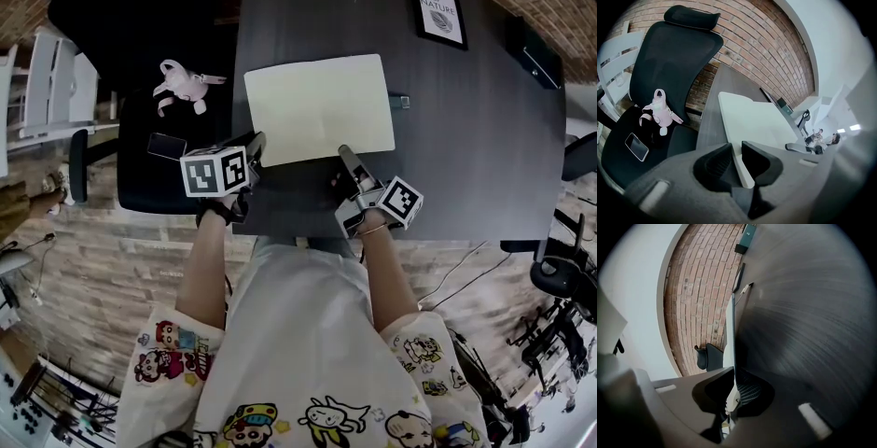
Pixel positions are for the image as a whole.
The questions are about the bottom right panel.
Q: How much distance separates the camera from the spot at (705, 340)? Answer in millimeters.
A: 711mm.
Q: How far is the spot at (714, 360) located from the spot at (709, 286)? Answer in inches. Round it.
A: 28in.
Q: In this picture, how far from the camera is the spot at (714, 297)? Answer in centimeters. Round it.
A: 53cm.
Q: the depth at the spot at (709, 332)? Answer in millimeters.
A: 674mm.
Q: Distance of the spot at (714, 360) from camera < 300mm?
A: No.
